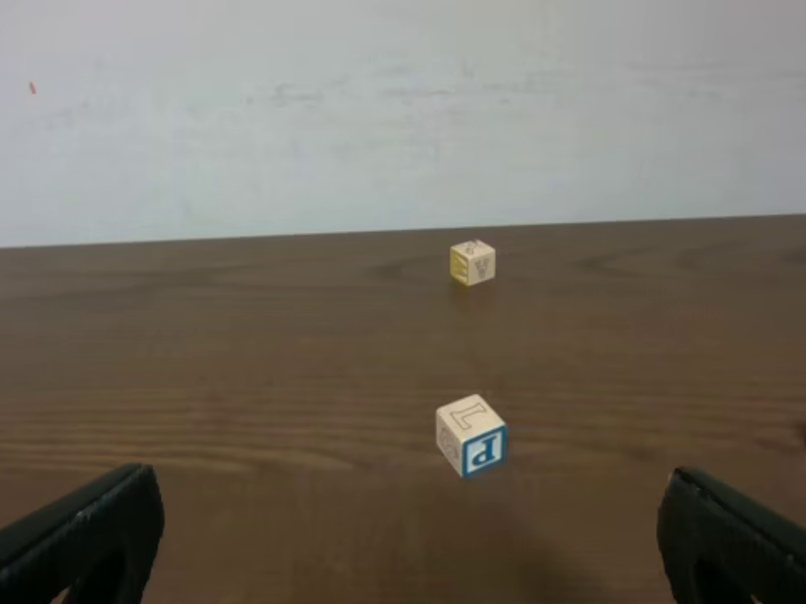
### What distance separates the white block @ (471, 254) from the camera?
19.4 in

### How wide is the white block @ (471, 254), so I know how far to open the claw?
1.6 in

